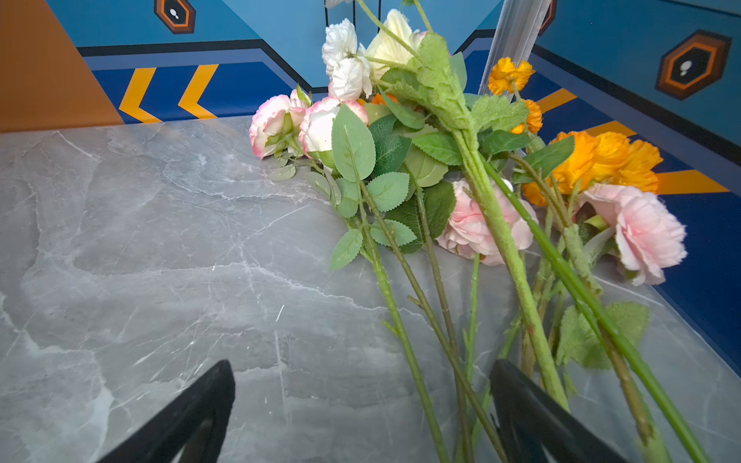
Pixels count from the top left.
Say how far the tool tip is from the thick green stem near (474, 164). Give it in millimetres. The gap is 152 mm.
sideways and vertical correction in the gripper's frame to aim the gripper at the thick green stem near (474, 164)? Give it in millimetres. You'd move 83 mm right and 39 mm up.
